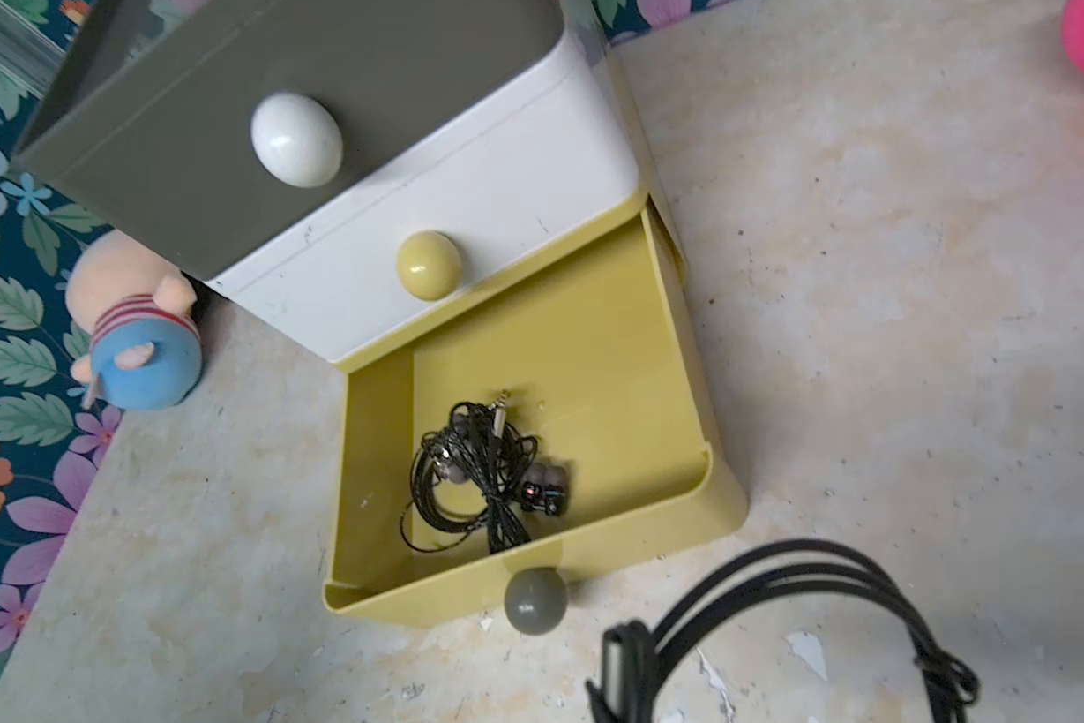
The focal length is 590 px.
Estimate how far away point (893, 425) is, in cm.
25.8
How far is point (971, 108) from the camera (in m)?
0.303
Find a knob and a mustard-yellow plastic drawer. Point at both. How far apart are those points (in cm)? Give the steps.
Knob: pixel (296, 133), depth ≈ 20.2 cm
Mustard-yellow plastic drawer: pixel (579, 339), depth ≈ 35.0 cm
Gap across the image ≈ 10.2 cm
Depth gap = 35.0 - 20.2 = 14.8 cm
Total distance = √(gap across the image² + depth gap²) = √(10.2² + 14.8²) = 18.0 cm
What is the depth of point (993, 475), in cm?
23.4
